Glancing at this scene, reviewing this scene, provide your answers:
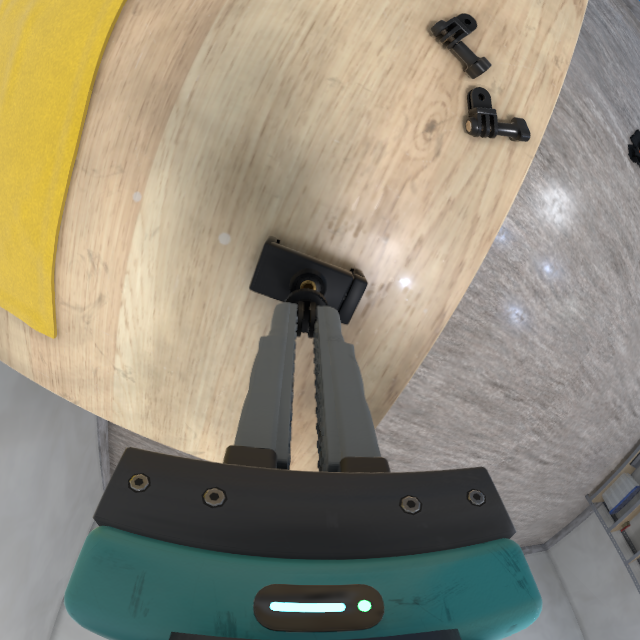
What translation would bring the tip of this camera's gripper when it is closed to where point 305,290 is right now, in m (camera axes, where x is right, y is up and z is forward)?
(0.000, 0.015, 0.002)

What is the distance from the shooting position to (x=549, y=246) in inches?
43.38

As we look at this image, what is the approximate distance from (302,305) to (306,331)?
2.0cm

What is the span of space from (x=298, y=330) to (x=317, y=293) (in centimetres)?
2.6

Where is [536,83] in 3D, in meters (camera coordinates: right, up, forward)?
(0.162, 0.177, 0.158)

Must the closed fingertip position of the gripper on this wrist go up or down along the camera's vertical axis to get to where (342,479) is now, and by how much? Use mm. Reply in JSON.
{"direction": "down", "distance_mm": 32}

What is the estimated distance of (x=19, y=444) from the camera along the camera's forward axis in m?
0.63

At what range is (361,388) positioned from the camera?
10.5cm

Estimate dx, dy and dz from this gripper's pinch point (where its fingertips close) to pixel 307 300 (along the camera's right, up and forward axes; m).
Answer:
(0.001, 0.010, 0.000)

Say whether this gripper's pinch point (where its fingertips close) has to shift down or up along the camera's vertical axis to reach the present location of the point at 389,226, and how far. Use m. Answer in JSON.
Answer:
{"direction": "up", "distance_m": 0.062}

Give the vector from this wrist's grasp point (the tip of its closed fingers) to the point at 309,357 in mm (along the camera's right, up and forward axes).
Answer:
(-1, -29, 82)

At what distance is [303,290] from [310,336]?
2.6 centimetres

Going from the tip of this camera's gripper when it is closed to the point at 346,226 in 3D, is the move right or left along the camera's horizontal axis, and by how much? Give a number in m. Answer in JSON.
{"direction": "right", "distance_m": 0.025}

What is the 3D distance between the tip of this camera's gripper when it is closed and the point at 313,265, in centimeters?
3.9

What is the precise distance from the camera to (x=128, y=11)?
4.94 inches

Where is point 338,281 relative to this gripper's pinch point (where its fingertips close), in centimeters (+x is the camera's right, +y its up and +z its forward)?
(1.9, 2.3, 2.7)

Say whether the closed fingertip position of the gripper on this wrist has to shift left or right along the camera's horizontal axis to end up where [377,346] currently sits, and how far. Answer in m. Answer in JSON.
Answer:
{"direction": "right", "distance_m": 0.052}

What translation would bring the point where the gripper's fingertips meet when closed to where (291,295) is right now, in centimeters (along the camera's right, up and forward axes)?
(-0.7, 1.3, 0.2)

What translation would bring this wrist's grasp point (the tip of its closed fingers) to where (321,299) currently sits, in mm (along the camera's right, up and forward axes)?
(8, 10, 3)

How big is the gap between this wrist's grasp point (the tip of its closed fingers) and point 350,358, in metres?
0.05
